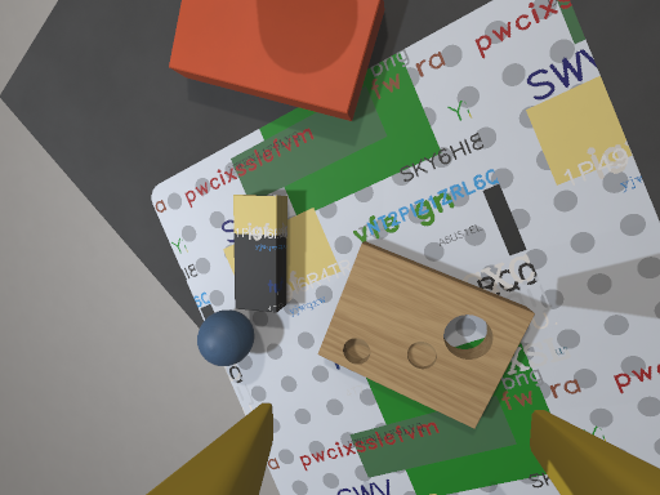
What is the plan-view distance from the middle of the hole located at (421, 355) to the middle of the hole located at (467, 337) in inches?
1.4in

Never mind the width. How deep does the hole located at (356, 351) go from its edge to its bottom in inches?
0.4in

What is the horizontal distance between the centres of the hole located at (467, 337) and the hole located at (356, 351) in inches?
3.2in

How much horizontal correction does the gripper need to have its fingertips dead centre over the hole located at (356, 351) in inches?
1.9in

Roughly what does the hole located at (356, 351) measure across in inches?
0.8in

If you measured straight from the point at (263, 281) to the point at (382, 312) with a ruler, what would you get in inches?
3.7in

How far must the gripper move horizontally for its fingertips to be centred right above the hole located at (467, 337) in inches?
1.9in

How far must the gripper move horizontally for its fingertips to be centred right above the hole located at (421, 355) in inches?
1.4in

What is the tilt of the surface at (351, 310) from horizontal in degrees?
0°

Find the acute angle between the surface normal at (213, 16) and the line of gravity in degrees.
0°

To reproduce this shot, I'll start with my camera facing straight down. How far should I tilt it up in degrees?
14°

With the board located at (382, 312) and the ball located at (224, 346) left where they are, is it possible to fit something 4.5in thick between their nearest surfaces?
No

